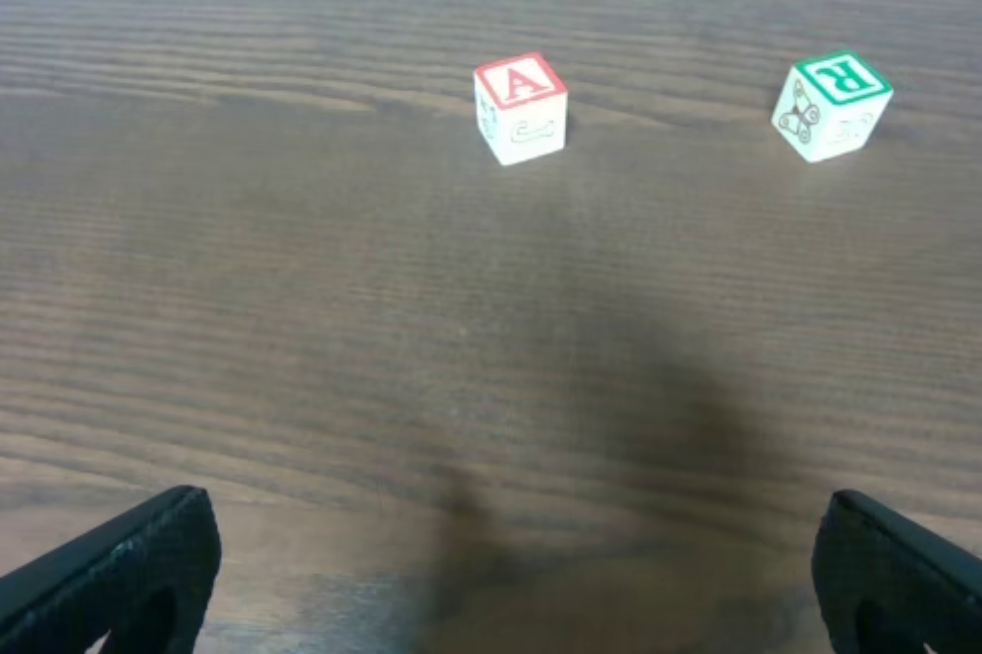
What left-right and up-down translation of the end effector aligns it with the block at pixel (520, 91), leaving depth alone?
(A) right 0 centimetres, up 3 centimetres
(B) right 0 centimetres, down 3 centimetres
(A) right 0 centimetres, up 3 centimetres
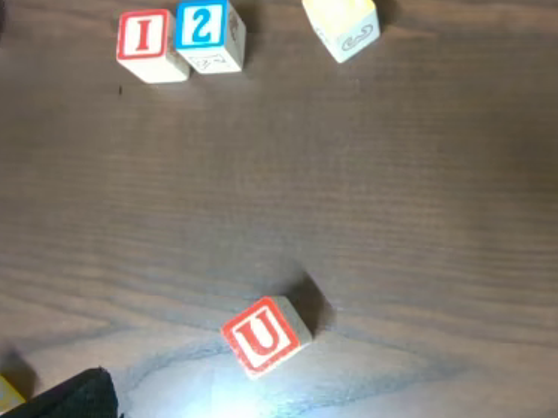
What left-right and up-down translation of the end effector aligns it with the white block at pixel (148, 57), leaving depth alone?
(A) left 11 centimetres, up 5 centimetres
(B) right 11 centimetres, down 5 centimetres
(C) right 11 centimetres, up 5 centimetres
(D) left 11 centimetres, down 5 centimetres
(A) left 11 centimetres, up 5 centimetres
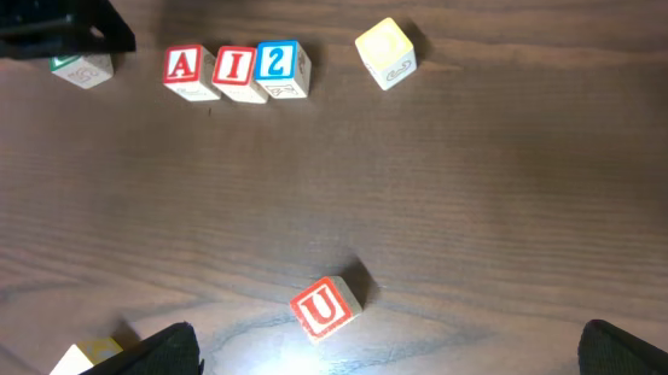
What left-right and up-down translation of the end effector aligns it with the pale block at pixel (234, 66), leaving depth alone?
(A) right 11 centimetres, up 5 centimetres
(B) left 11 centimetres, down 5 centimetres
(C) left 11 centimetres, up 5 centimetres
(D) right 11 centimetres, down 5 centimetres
(C) left 11 centimetres, up 5 centimetres
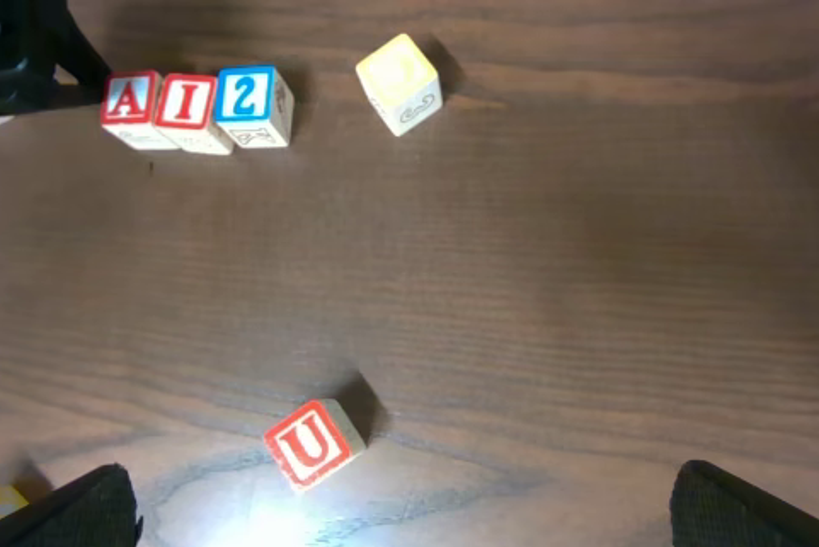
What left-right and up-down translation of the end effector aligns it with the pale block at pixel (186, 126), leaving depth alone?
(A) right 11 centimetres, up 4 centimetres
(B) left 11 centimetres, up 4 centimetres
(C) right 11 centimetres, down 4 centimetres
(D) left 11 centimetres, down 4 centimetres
(B) left 11 centimetres, up 4 centimetres
